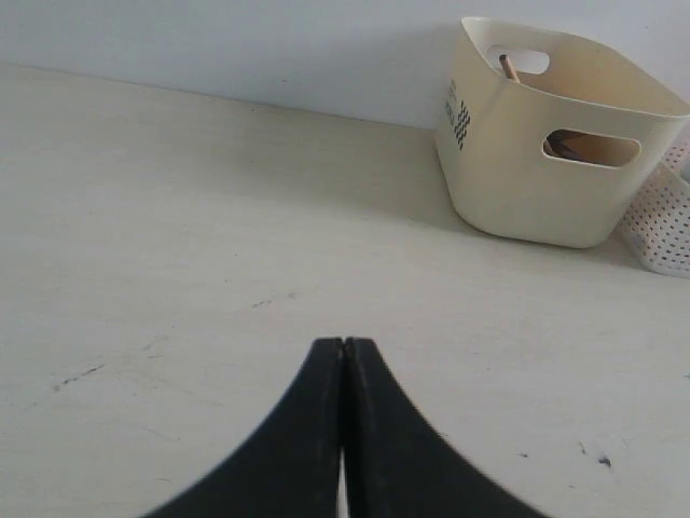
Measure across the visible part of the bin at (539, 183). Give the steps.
Real size ≈ 22.7 cm
Edges: (440, 113), (656, 163)
Size in pixels = sqrt((656 - 440)^2 + (163 - 113)^2) = 222 px
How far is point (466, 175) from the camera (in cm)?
49.3
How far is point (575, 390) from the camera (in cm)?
35.8
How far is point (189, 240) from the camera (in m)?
0.42
